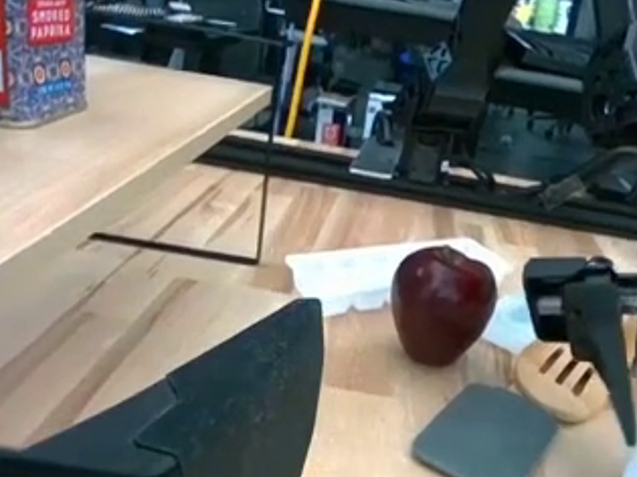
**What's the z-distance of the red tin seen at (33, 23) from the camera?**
32.2 centimetres

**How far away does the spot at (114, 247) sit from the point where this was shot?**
58.4 centimetres

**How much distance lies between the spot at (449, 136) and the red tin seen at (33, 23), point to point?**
51.3 centimetres

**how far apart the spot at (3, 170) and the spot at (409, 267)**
25.2 centimetres

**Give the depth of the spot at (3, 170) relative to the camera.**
28.2 centimetres

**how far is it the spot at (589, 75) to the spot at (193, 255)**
35.2 centimetres

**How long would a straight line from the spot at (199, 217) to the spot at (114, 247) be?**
9.9 centimetres

